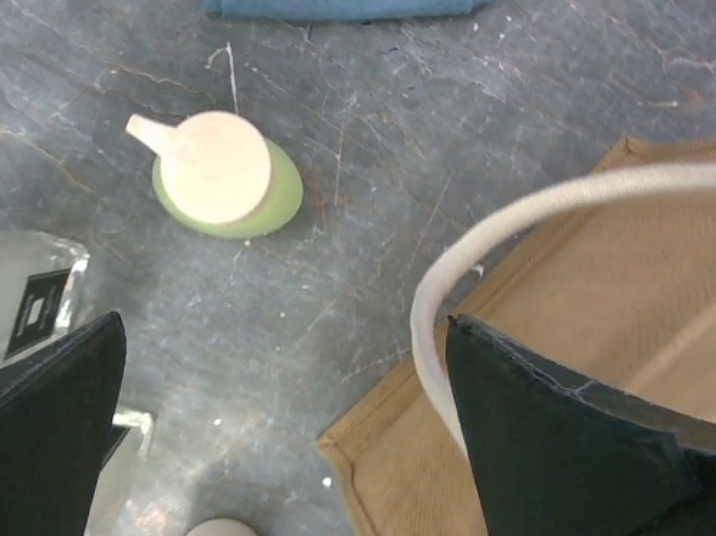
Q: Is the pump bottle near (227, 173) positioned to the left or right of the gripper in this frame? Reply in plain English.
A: I'd say left.
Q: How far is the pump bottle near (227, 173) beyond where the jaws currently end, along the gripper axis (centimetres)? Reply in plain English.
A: Something like 10.0 centimeters.
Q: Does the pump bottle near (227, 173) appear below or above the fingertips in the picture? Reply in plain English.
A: In the picture, the pump bottle near (227, 173) is above the fingertips.
